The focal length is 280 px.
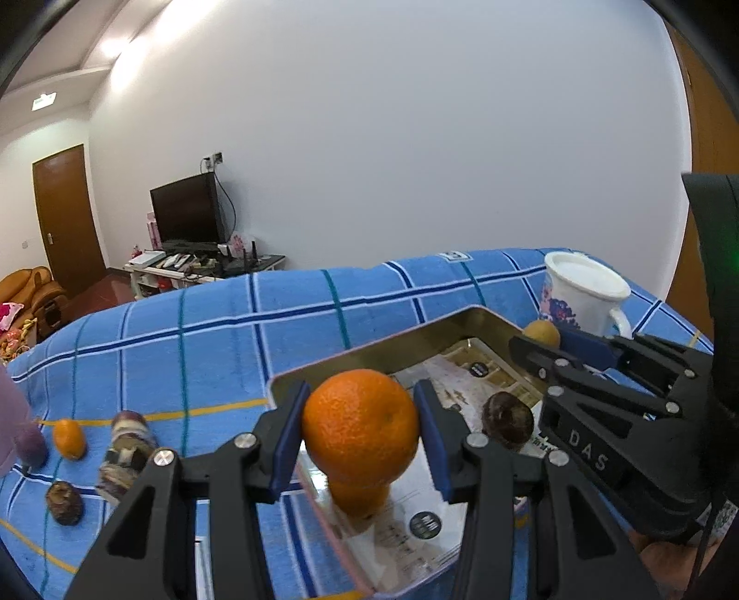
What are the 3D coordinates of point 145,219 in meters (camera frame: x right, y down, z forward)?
(-1.997, -0.898, 1.937)

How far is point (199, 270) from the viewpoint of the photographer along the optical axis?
4.497ft

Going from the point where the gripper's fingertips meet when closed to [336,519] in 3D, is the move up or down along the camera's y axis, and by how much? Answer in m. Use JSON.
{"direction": "down", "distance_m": 0.085}

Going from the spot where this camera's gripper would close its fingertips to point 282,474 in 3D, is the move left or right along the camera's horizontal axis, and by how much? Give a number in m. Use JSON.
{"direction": "left", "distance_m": 0.023}

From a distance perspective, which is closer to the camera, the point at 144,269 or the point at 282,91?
the point at 282,91

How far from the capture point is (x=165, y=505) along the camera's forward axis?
0.04 m

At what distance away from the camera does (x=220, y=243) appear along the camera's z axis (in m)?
1.48

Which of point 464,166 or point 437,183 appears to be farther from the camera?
point 437,183

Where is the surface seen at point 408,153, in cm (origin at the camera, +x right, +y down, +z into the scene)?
(19.5, -67.1, 101.8)

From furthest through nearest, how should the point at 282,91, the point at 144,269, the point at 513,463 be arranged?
1. the point at 144,269
2. the point at 282,91
3. the point at 513,463

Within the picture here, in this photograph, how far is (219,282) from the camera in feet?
0.88

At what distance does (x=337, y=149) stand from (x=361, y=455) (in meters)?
1.31

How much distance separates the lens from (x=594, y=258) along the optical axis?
13.15 inches

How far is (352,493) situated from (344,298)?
0.592 feet

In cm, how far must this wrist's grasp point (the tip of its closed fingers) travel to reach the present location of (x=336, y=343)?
12.9

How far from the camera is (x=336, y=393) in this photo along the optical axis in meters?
0.10

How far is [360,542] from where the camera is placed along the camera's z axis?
0.401 ft

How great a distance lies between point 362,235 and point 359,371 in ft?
4.09

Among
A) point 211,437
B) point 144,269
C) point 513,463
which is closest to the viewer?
point 513,463

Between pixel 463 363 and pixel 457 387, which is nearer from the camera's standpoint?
pixel 457 387

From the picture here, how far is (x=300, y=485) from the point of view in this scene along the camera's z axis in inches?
6.17

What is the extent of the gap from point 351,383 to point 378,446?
0.02 m

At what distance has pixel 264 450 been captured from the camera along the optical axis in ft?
0.24

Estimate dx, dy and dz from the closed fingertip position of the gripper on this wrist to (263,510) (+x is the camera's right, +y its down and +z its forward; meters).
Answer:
(-0.060, 0.086, 0.007)

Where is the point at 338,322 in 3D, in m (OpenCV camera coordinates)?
(-0.021, 0.006, 0.261)

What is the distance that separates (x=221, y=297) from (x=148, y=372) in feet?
0.35

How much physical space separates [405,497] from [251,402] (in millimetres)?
142
